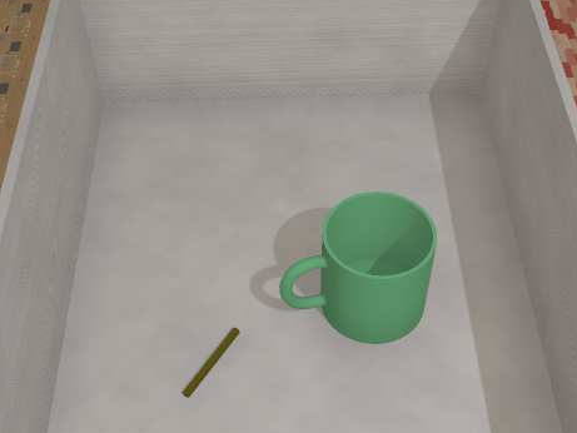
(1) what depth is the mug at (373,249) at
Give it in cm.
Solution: 72.9 cm
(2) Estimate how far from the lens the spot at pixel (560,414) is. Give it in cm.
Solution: 64.1 cm
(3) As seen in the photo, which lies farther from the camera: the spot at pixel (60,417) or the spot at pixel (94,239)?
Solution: The spot at pixel (94,239)
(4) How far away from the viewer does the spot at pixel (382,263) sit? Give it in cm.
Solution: 73.7 cm
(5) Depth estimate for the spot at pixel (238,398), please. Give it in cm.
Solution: 65.7 cm
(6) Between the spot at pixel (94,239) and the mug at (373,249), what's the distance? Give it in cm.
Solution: 24.8 cm
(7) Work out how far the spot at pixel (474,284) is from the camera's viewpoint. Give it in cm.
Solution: 72.6 cm
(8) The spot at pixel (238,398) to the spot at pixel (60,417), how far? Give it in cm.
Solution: 13.7 cm
